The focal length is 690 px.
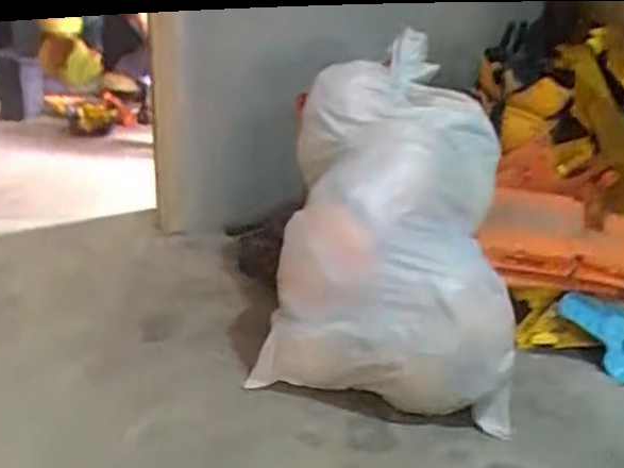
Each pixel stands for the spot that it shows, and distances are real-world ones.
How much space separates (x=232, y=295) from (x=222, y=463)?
1.461 feet

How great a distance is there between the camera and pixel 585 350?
159.9cm

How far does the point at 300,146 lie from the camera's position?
1552 millimetres

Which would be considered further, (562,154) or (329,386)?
(562,154)

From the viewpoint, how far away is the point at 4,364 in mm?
1712

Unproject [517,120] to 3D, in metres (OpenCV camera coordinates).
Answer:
(0.539, -0.298, 1.821)

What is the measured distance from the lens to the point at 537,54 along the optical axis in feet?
6.495

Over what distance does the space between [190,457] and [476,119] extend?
94.0cm

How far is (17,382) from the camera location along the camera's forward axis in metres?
1.679

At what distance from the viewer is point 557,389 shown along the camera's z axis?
159.1 cm

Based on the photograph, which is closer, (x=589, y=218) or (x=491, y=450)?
(x=491, y=450)

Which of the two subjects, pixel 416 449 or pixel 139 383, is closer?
pixel 416 449

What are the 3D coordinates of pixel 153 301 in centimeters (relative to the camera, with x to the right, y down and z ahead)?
(-38.7, 16.5, 169.7)

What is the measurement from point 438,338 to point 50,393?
0.937 meters

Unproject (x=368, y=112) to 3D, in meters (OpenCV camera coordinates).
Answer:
(0.130, -0.281, 1.599)

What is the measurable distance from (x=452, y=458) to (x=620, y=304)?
61.4 centimetres

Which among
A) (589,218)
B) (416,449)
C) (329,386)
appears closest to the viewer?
(416,449)

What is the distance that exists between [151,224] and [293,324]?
0.824 m

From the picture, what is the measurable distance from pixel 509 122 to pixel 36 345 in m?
1.323

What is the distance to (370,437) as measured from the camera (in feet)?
4.376

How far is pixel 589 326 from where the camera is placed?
1.659 m

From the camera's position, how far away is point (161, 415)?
1470 millimetres

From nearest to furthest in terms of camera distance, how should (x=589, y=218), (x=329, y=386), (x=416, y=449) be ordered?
(x=416, y=449) < (x=329, y=386) < (x=589, y=218)
